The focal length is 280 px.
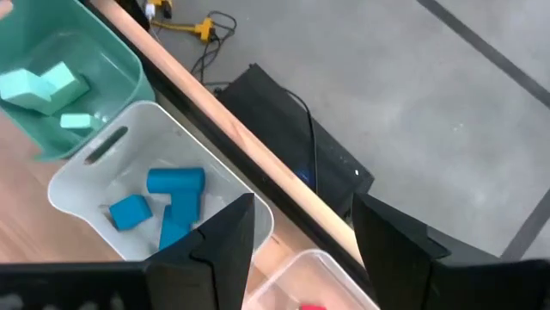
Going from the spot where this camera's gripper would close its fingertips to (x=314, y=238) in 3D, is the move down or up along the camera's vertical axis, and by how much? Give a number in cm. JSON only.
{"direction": "down", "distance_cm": 8.2}

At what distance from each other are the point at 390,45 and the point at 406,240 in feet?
5.023

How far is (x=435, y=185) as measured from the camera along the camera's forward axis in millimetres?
1258

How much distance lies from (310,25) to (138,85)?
1272mm

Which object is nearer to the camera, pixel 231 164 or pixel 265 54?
pixel 231 164

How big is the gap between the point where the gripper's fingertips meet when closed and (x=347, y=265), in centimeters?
25.4

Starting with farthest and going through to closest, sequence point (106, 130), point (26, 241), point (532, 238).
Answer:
point (532, 238)
point (26, 241)
point (106, 130)

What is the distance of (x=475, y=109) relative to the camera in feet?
4.429

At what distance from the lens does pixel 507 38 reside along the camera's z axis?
1440mm

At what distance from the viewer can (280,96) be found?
2.543ft

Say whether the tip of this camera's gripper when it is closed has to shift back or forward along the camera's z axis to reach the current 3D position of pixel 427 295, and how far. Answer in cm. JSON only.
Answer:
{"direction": "back", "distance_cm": 4.9}

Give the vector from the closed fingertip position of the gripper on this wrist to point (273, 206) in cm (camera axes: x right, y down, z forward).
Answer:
(-2.0, 4.4, 23.6)

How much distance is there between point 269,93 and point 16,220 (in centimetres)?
58.4

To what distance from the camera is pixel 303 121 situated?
0.760 m

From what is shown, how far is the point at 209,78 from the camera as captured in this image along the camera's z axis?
1.291m

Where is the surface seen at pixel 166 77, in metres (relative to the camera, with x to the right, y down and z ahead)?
(-0.148, -0.101, 0.356)

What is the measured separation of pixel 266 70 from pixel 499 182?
1.208m

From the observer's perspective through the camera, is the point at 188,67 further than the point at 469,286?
Yes

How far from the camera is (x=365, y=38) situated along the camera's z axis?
138.8 centimetres

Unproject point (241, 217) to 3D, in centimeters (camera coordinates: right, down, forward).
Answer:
(-1.2, 1.8, 8.3)

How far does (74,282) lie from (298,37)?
1461 mm

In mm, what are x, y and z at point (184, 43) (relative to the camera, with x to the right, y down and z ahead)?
(-457, -528, 1306)

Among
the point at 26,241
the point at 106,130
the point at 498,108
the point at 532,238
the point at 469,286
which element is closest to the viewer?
the point at 469,286

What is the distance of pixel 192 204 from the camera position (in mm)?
322

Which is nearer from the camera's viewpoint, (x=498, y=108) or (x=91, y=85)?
(x=91, y=85)

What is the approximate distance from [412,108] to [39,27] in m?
1.356

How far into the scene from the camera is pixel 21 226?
325 mm
